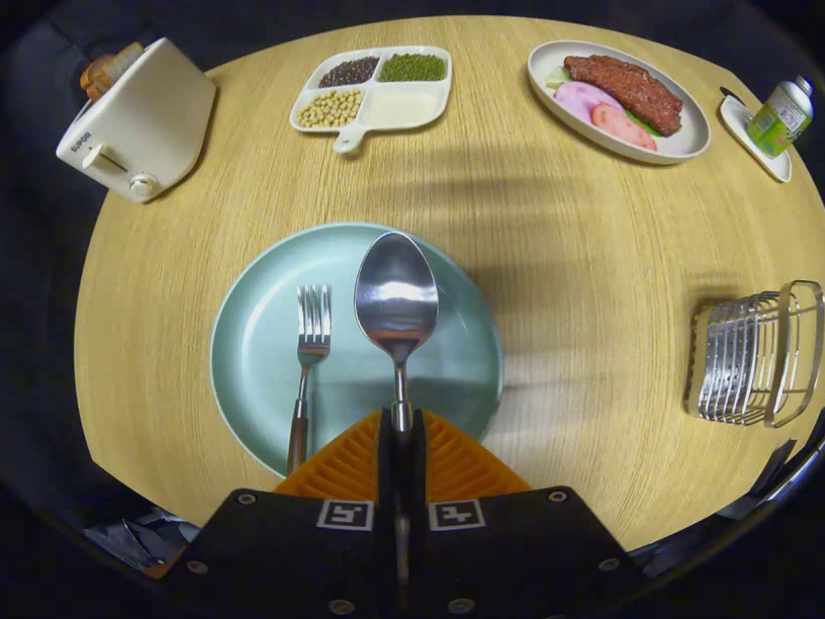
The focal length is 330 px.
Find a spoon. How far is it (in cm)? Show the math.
Location: (397, 298)
Endpoints: (365, 333), (431, 333)
Span in pixels = 431 − 365 = 66 px
Actual span ≈ 3.1 cm
Distance from the camera = focal length × actual span ÷ span in pixels = 330 × 3.1 ÷ 66 = 15.5 cm
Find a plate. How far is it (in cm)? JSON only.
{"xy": [456, 364], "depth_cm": 20.8}
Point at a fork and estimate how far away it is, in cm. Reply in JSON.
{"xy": [311, 293], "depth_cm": 24.0}
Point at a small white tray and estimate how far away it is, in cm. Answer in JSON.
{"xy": [433, 88], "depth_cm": 27.6}
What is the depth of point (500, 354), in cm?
18.2
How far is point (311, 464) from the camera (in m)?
0.09
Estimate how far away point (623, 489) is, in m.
0.16
